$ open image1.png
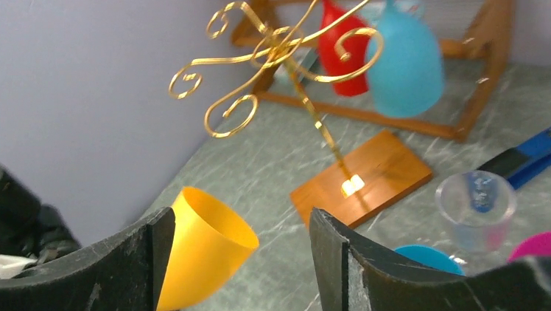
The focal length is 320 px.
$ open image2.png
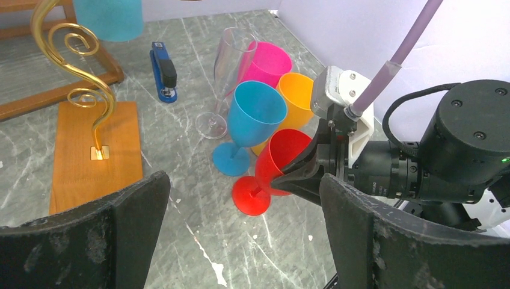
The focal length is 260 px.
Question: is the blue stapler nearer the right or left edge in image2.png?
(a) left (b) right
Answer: (a)

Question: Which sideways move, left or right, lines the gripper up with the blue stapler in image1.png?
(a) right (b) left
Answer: (a)

